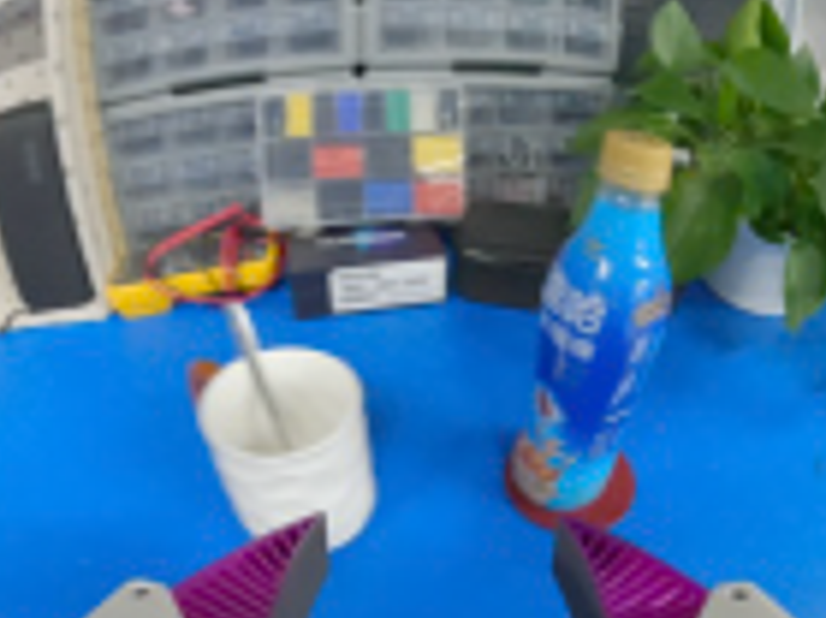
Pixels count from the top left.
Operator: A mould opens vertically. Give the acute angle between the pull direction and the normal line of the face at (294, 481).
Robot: About 89°
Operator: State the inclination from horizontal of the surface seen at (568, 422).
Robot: About 85°
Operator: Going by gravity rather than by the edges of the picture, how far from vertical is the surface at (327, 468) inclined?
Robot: About 1°
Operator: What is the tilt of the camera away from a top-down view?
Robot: About 54°
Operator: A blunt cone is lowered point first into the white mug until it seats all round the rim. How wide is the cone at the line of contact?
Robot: About 7cm
